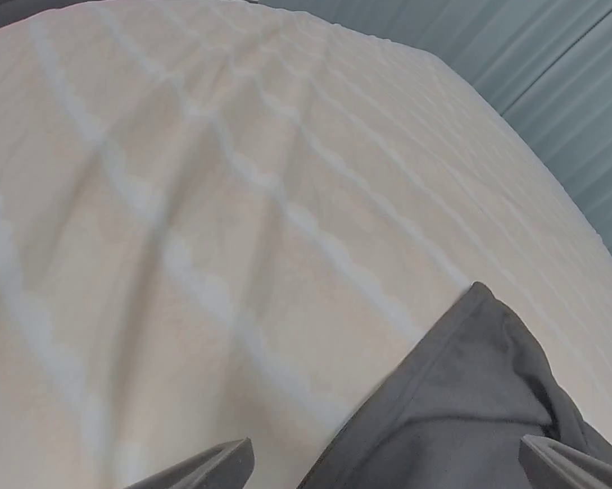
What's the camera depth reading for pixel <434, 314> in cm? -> ~17.9 cm
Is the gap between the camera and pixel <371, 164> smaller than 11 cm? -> No
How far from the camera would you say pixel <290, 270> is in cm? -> ~16.0 cm
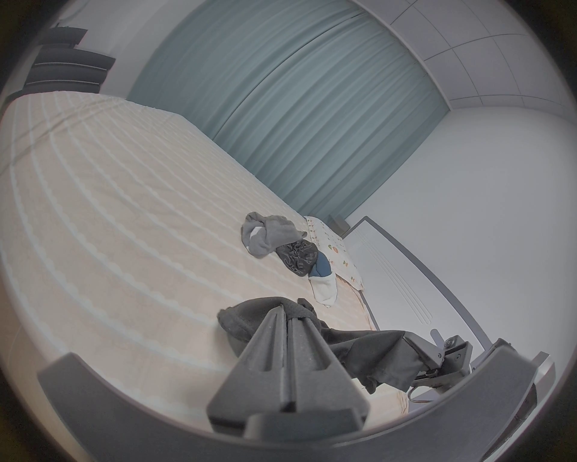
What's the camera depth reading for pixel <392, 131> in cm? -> ~135.2 cm
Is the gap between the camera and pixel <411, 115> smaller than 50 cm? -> No
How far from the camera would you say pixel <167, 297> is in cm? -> ~21.1 cm
